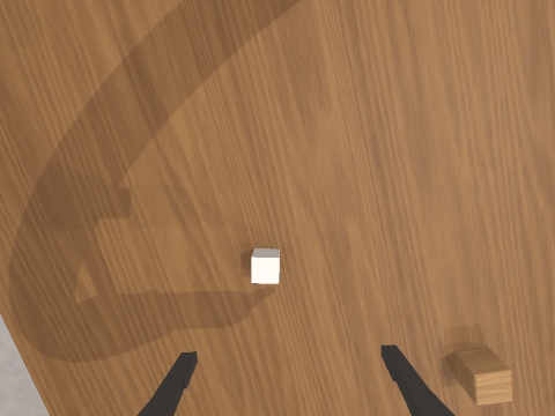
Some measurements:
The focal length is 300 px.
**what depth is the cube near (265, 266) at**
Maybe 26.8 cm.

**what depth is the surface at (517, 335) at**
Maybe 29.9 cm.

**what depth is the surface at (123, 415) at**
Maybe 33.3 cm.

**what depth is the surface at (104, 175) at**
Maybe 28.3 cm.

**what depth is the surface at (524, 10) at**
Maybe 24.3 cm.

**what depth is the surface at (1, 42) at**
Maybe 26.4 cm.

